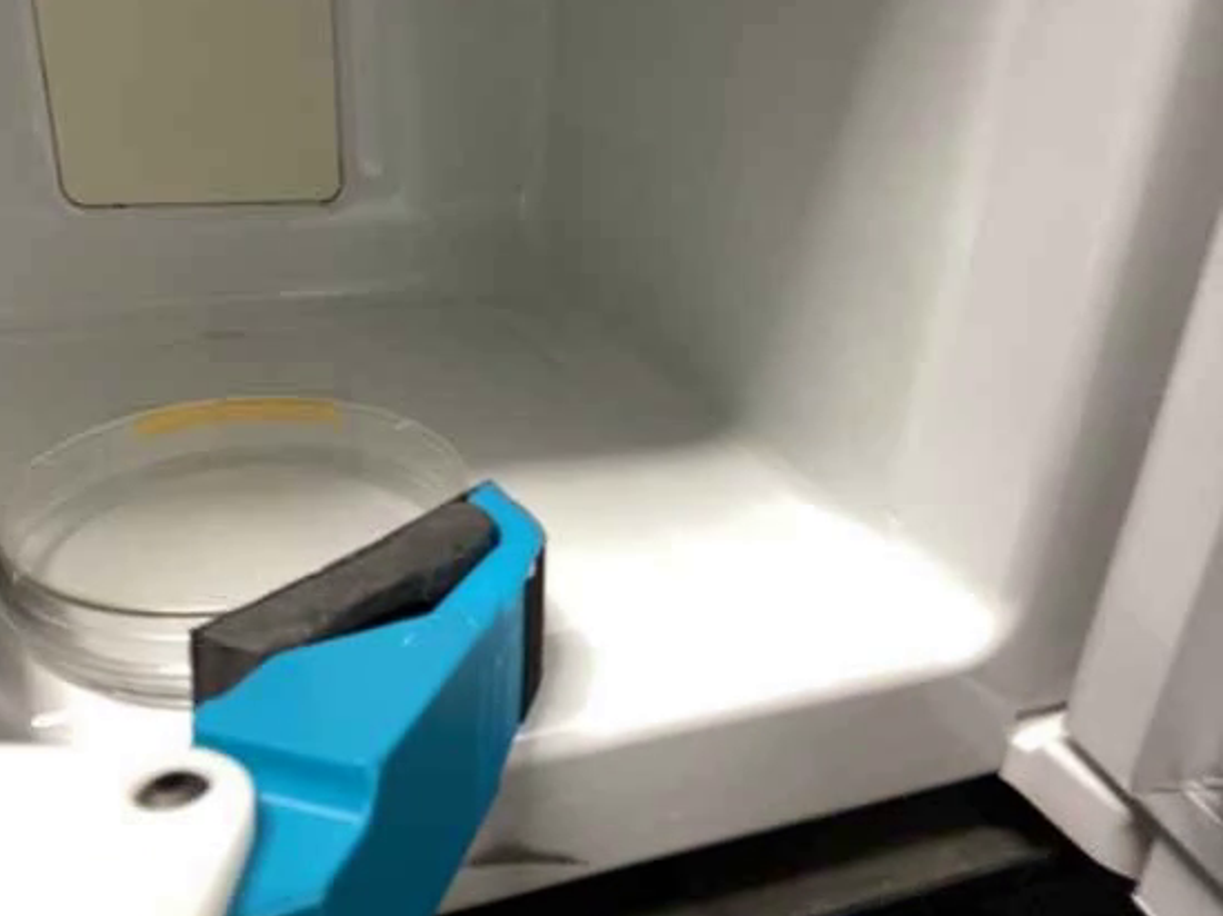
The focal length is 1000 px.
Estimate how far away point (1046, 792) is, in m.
0.213
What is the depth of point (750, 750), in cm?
19.3
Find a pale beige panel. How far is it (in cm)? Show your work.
Location: (192, 45)
Edges: (38, 57), (334, 44)
Apparent span = sqrt((334 - 38)^2 + (57 - 44)^2) = 296 px
Actual span ≈ 10.7 cm
Distance = focal length * actual span / apparent span = 1000 * 10.7 / 296 = 36.1 cm
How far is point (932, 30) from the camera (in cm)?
20.6
